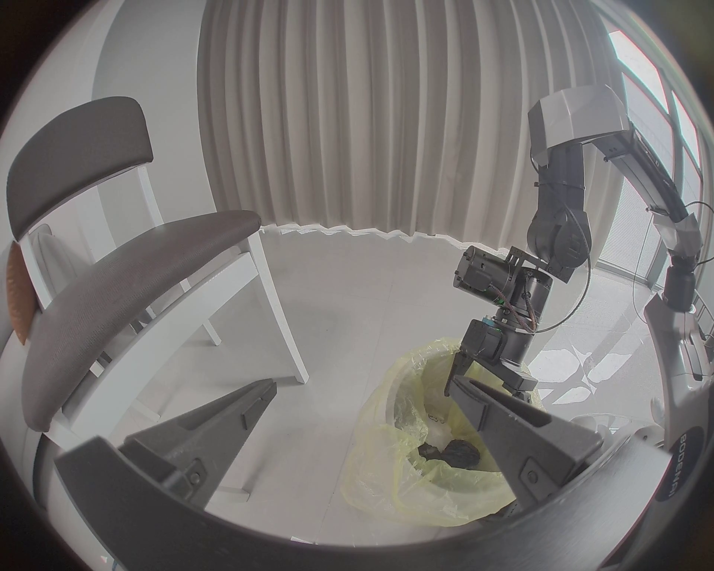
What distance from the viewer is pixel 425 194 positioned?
4.066 feet

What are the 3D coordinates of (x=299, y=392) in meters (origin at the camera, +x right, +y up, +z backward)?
(-0.154, -0.283, -0.472)

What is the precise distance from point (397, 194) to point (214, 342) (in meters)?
1.358

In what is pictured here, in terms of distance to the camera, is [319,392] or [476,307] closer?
[319,392]

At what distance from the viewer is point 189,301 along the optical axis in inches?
7.43

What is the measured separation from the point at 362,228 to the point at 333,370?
107.4 cm

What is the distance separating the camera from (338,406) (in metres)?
0.440

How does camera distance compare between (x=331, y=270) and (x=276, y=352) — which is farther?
(x=331, y=270)

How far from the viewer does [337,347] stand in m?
0.587

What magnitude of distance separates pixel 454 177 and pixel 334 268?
1.030 m

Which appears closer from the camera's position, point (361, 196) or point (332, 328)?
point (332, 328)

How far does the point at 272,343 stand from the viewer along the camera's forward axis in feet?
1.976

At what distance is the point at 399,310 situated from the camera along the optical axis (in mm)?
698

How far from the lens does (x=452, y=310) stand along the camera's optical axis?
2.225 feet

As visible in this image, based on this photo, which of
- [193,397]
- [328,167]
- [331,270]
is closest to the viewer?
[193,397]

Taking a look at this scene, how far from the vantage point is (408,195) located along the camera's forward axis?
1.240m

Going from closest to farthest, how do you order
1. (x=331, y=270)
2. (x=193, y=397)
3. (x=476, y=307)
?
(x=193, y=397)
(x=476, y=307)
(x=331, y=270)

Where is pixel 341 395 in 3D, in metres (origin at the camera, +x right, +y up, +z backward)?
(-0.039, -0.283, -0.465)

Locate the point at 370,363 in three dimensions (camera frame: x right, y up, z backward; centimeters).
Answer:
(3.9, -22.2, -53.6)

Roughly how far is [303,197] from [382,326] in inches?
49.87

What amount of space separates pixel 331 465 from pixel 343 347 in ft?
1.064

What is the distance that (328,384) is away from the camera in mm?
489

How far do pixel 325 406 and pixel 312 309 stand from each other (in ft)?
1.206
